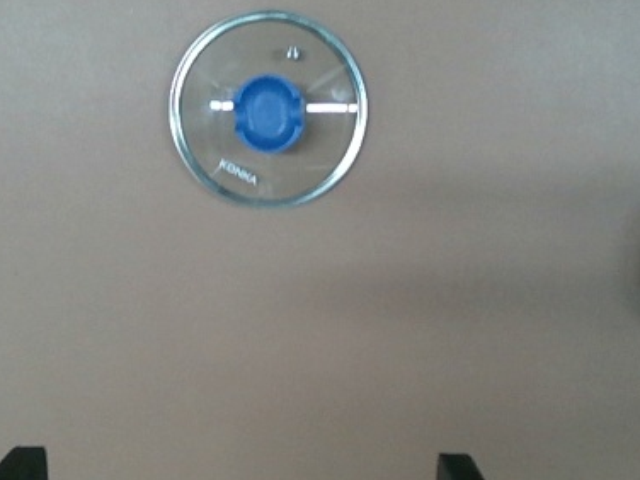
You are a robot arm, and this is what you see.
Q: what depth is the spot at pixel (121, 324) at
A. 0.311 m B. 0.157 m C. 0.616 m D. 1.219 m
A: C
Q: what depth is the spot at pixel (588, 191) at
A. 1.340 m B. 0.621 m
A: B
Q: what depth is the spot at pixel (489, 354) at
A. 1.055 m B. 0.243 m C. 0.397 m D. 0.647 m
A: D
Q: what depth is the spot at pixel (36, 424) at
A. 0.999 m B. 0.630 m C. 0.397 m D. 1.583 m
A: B
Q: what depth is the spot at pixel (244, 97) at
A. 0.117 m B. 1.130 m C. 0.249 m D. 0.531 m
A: D
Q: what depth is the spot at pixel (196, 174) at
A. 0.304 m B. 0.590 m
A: B
